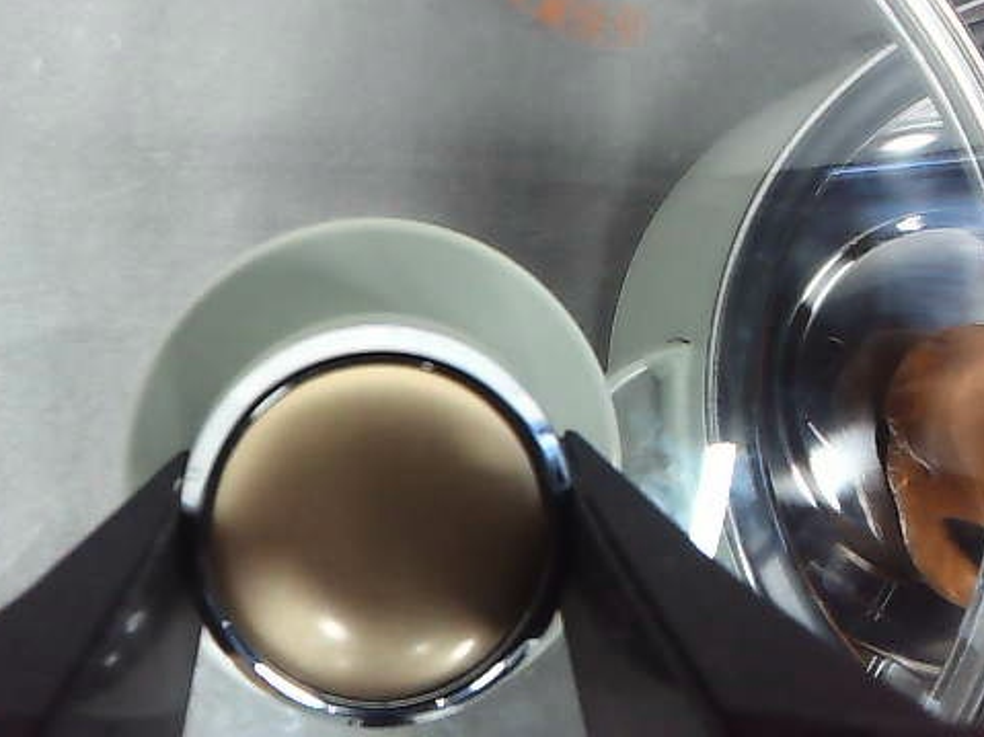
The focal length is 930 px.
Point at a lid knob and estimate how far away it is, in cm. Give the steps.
Position in the image: (381, 520)
Opposite edges: (180, 507), (561, 540)
Apparent size = √((561 − 180)² + (540 − 507)²) = 382 px
True size ≈ 4.3 cm
Distance from the camera = focal length × true size / apparent size = 930 × 4.3 / 382 = 10.5 cm
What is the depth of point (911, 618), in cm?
32.1
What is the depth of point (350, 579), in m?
0.103
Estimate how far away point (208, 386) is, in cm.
12.4
